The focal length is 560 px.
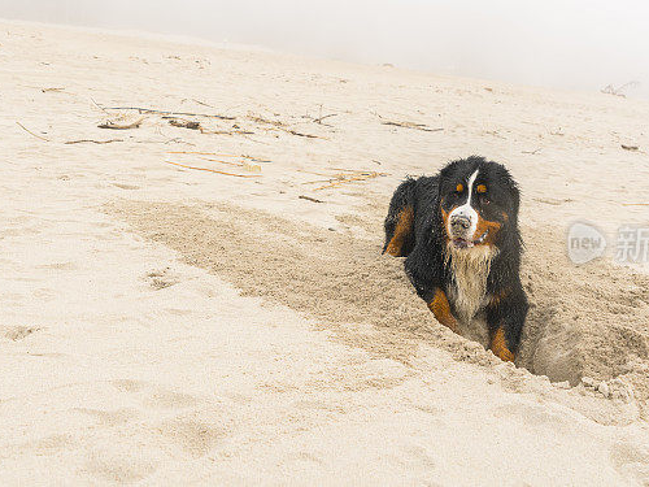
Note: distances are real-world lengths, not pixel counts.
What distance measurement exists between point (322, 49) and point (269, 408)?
120 feet

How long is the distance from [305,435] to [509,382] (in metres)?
1.12

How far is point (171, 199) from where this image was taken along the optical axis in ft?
18.7

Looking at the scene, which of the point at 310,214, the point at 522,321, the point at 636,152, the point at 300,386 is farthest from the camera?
the point at 636,152

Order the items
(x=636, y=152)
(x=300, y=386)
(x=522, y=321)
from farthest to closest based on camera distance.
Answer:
(x=636, y=152) → (x=522, y=321) → (x=300, y=386)

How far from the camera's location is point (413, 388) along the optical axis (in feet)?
8.71

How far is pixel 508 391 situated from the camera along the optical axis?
268 centimetres

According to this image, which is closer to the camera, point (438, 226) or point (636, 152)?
point (438, 226)

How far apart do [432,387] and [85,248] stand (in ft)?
9.19

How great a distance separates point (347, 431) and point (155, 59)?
54.0 feet

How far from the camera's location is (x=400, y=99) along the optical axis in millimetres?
15701

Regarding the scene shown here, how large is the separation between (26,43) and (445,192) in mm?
16408

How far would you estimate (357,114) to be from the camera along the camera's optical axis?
12.8 m

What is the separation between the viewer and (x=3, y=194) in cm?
524

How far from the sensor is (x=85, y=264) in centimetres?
389

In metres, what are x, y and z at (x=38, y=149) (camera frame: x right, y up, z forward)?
(-3.54, 1.16, 7.05)

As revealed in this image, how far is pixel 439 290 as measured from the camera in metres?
3.74

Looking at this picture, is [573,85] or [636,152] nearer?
[636,152]

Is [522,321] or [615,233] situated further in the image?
[615,233]

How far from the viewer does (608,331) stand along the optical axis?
3319 mm

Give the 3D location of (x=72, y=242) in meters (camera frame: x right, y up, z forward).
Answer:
(-1.89, 0.01, 4.28)

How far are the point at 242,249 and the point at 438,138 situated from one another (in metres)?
8.08

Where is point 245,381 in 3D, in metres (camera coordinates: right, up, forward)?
(-0.36, -0.63, 2.59)
